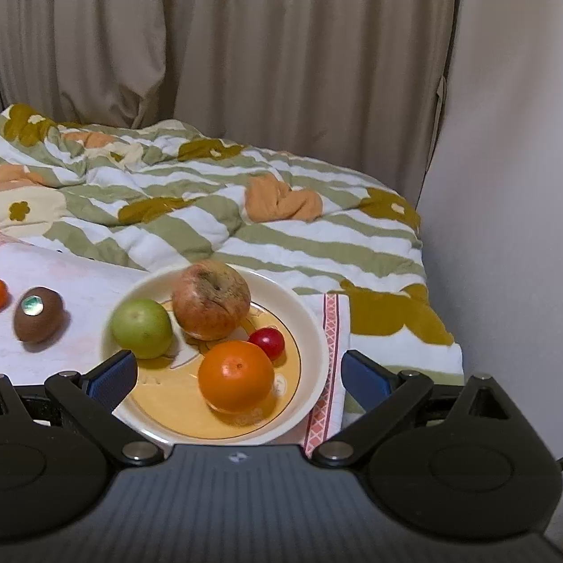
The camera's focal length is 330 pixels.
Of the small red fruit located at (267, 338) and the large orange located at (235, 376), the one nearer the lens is the large orange.
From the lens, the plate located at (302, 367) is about 28.8 centimetres away.
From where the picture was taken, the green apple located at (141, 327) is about 26.2 centimetres away.
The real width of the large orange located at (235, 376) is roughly 5.7 centimetres.
